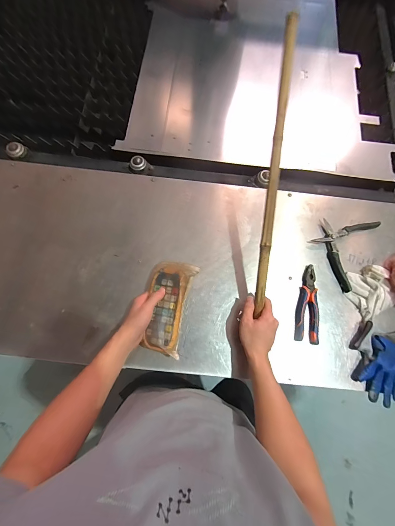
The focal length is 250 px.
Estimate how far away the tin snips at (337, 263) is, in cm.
68.7
